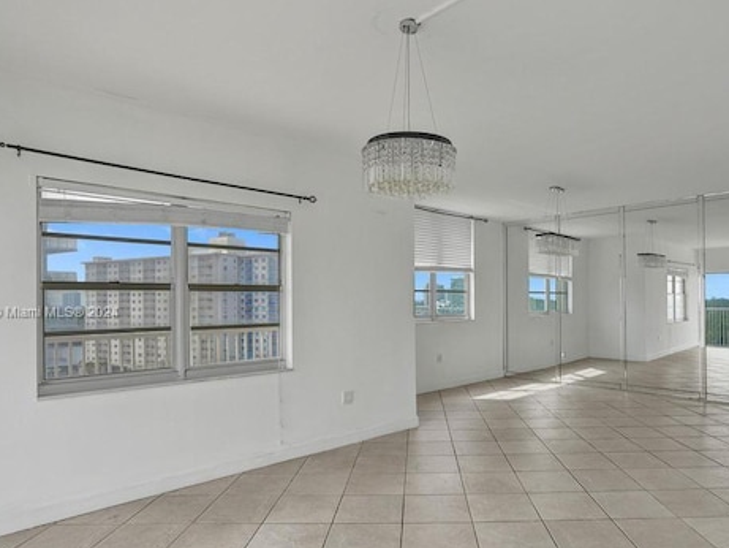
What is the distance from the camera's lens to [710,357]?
21.0 ft

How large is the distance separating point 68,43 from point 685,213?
685 centimetres

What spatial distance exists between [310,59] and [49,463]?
2.71 m

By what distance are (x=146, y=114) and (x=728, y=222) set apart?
7.54 meters

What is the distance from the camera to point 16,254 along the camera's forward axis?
2.99m

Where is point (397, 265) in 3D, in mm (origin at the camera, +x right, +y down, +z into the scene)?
(339, -72, 4721)

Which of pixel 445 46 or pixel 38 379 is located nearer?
pixel 445 46

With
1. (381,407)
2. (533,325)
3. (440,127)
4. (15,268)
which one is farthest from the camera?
(533,325)

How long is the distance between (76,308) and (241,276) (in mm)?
1068

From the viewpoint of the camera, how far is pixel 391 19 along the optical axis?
7.65 feet

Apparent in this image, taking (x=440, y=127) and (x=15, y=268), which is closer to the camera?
(x=15, y=268)

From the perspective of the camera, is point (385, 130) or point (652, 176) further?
point (652, 176)

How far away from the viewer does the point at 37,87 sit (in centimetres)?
312

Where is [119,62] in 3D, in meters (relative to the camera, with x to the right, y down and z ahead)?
(-1.27, -1.10, 2.87)

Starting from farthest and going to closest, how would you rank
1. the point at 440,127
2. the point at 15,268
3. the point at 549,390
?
the point at 549,390 → the point at 440,127 → the point at 15,268

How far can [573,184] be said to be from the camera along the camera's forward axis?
536 centimetres

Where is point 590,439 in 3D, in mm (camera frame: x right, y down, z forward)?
(2049, 1494, 4137)

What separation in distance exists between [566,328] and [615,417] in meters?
3.92

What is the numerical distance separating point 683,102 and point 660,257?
4926mm

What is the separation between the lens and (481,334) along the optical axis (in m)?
7.19

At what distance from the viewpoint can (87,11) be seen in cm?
241

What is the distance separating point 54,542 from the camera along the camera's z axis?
8.82 ft

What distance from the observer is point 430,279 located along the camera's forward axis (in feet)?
21.7
